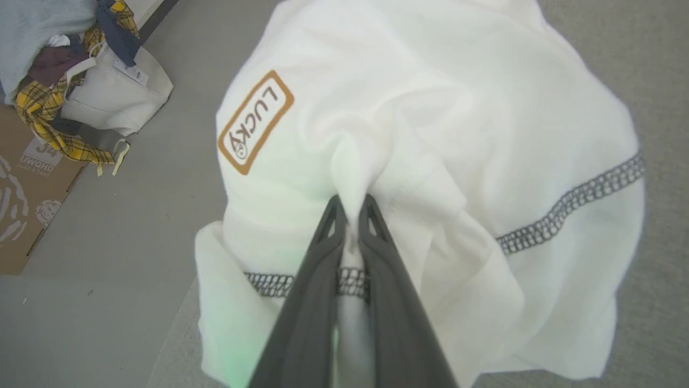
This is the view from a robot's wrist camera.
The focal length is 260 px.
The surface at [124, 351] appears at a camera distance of 649 millimeters.
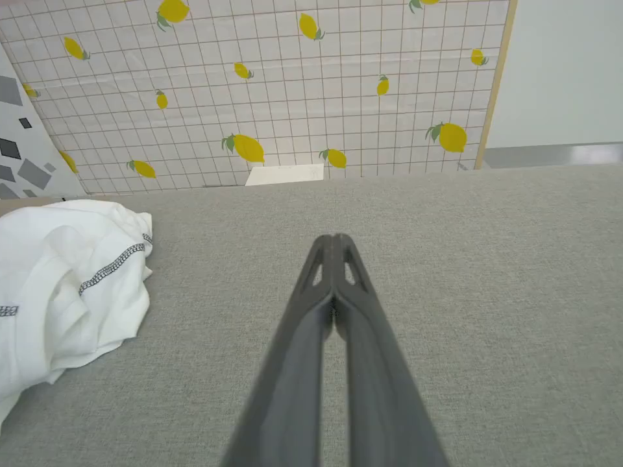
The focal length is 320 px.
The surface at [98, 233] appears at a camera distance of 288 millimeters.
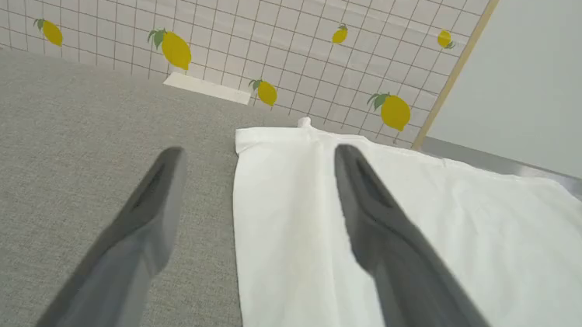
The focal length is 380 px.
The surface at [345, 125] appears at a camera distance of 1022 millimeters.
